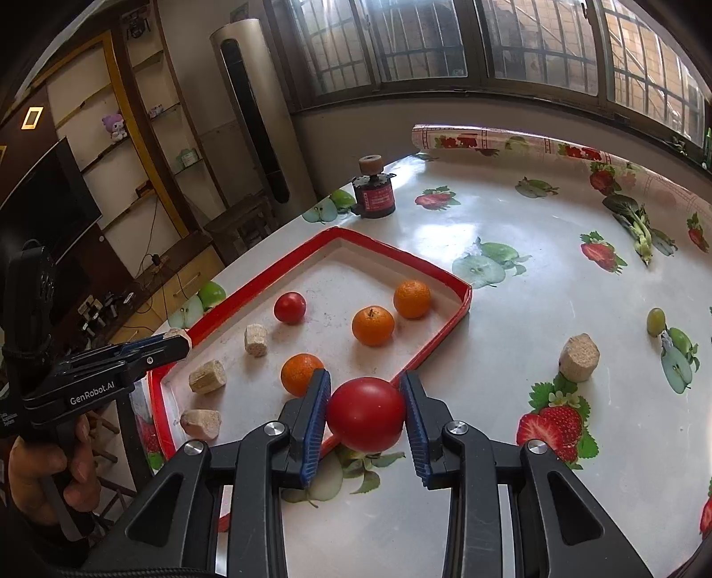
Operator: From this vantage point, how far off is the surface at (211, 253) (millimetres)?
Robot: It's roughly 1572 millimetres from the lens.
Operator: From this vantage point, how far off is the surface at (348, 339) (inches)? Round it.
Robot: 10 inches.
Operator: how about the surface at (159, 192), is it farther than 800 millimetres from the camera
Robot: Yep
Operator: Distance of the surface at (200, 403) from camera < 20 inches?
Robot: Yep
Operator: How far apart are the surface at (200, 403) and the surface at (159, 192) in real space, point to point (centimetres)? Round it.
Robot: It's about 193 centimetres.
